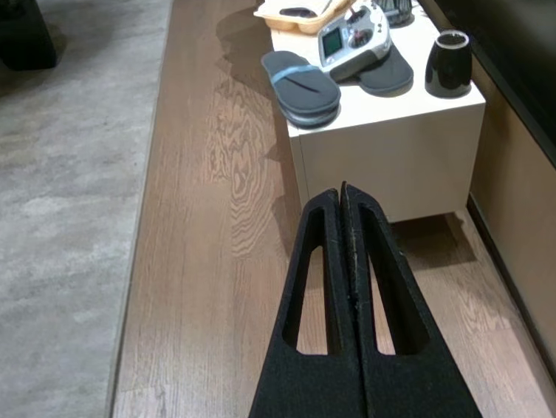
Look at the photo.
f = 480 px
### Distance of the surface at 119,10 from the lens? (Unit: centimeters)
245.1 cm

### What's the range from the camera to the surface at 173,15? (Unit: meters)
2.325 m

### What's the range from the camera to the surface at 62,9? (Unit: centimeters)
256.4 cm

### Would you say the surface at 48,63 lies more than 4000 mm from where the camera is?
no

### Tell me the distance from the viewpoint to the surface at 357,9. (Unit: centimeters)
103.9 cm

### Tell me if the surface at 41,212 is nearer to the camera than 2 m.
yes

